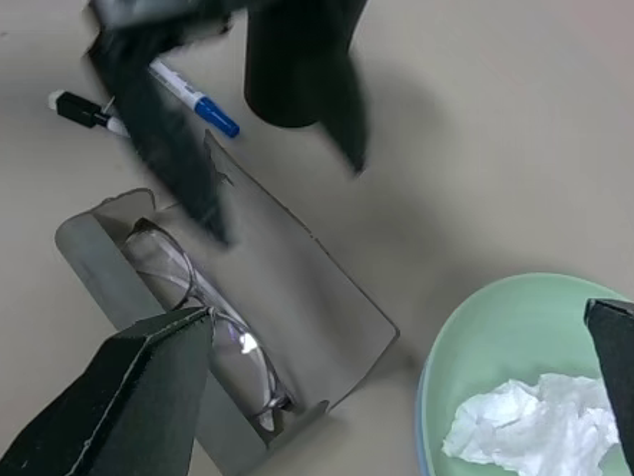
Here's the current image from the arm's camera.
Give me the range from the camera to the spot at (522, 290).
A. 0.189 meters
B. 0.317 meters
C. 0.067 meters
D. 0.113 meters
B.
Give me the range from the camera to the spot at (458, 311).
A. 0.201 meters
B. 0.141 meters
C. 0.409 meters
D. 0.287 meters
D.
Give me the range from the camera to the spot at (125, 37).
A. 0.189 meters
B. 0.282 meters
A.
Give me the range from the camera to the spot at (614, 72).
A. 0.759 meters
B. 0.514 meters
B.
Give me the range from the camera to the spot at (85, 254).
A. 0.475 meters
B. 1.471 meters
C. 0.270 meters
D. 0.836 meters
C.
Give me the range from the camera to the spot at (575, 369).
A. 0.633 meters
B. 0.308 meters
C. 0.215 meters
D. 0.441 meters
B.
